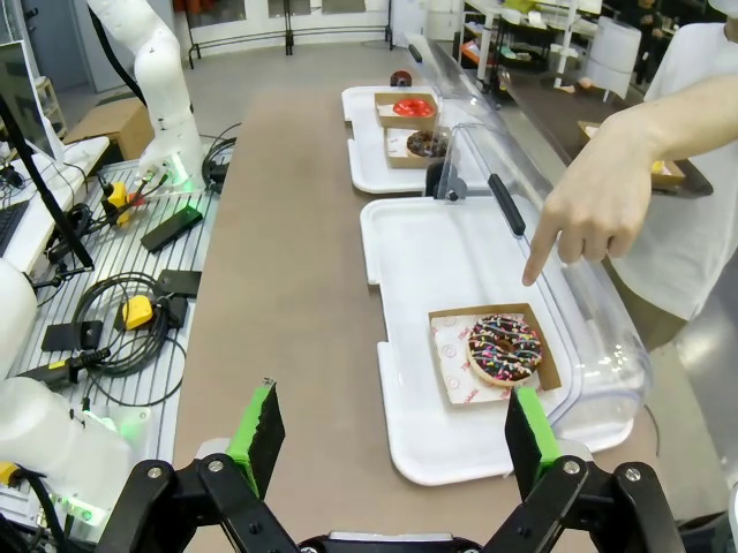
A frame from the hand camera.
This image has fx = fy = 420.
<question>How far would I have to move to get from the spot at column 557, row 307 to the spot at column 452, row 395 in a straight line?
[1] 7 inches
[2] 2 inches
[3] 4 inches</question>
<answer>[1]</answer>
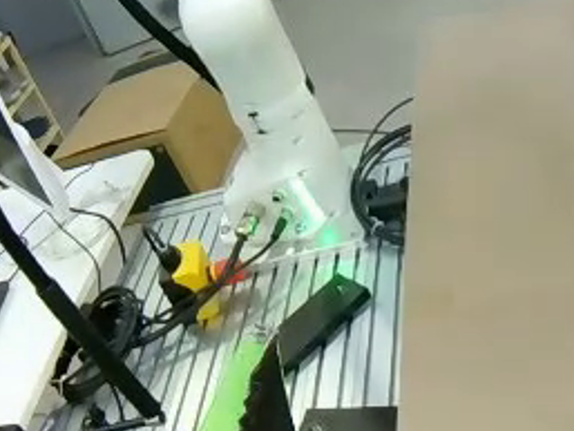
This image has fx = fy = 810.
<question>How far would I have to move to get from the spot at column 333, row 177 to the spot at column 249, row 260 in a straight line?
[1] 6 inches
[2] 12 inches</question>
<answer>[1]</answer>
